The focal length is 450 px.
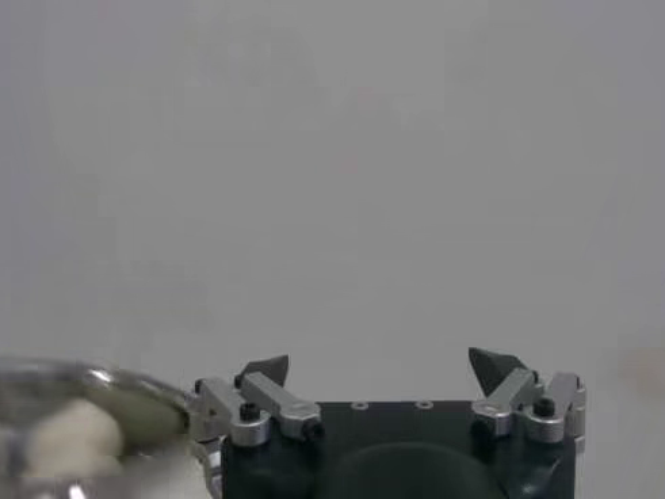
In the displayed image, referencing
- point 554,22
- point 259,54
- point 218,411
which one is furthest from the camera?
point 259,54

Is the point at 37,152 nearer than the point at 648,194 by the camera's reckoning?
No

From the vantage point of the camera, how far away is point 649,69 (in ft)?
1.77

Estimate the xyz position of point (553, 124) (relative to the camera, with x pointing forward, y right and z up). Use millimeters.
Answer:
(572, 291, 165)

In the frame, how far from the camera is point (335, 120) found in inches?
26.83

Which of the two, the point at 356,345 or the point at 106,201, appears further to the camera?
the point at 106,201

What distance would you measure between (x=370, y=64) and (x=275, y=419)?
63.0cm

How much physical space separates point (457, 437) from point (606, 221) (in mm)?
493

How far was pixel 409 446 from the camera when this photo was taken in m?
0.14

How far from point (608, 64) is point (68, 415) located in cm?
74.5

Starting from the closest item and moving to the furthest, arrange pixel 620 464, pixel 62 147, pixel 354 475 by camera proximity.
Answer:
pixel 354 475 → pixel 620 464 → pixel 62 147

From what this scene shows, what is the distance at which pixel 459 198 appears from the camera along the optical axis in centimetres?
59.1

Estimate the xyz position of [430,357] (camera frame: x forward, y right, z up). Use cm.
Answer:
(57.1, 12.7, -14.0)

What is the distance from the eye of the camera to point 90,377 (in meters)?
0.50

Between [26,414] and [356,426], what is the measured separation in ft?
1.52

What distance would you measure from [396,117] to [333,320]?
0.31 metres

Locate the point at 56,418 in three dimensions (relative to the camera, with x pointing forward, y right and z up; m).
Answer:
(0.449, -0.271, -0.166)

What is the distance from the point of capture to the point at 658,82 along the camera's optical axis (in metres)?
0.53

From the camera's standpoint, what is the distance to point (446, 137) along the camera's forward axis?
61.7 cm

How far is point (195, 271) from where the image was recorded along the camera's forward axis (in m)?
0.71

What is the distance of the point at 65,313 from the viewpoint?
772 millimetres

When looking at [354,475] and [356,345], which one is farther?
[356,345]

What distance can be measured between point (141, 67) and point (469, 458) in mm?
873
